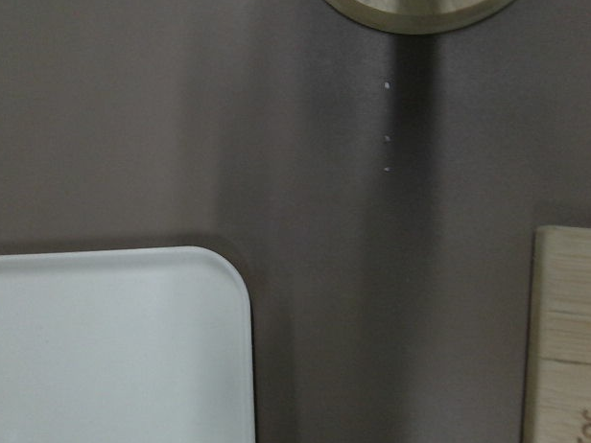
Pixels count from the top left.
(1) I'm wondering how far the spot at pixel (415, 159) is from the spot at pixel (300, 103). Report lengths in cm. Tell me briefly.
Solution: 7.3 centimetres or so.
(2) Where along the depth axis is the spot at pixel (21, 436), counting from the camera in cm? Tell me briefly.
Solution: Roughly 27.1 centimetres.
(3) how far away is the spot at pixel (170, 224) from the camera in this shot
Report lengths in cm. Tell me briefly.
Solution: Depth: 26.5 centimetres.
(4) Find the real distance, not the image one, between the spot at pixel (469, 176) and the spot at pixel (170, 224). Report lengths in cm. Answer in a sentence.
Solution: I get 17.3 centimetres.
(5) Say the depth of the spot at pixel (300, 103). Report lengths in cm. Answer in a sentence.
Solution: It's roughly 25.7 centimetres from the lens.
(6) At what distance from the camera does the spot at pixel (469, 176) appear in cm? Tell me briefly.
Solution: Depth: 23.9 centimetres.
